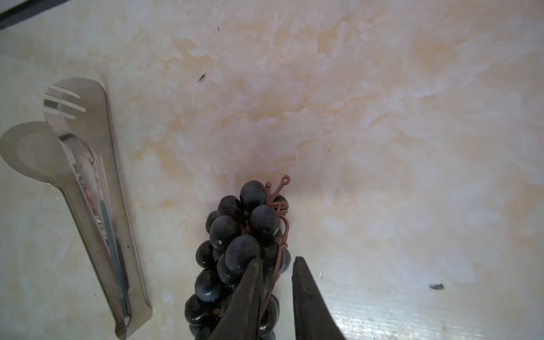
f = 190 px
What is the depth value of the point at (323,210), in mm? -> Depth: 148 mm.
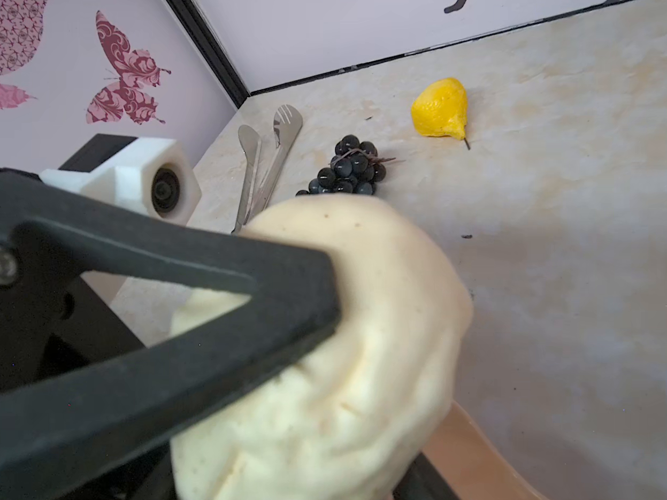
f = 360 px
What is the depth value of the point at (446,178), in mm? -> Depth: 367 mm.
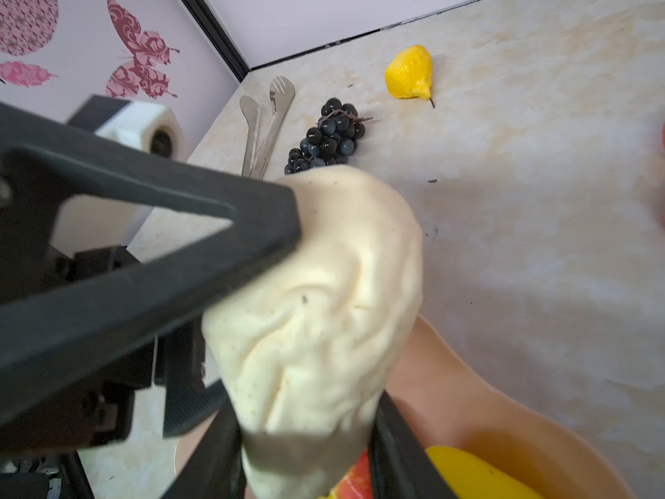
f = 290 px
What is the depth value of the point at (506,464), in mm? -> Depth: 154 mm.
